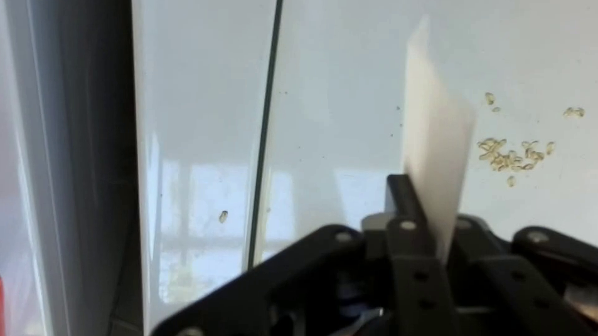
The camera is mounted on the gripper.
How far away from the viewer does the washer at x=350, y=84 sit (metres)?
~0.316 m

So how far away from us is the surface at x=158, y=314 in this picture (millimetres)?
~392 mm

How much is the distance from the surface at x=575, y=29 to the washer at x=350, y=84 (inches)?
~6.7 in

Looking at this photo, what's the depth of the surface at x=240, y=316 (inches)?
~3.6 in

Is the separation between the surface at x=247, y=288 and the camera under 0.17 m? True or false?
True

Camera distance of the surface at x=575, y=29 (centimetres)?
~32.1 cm

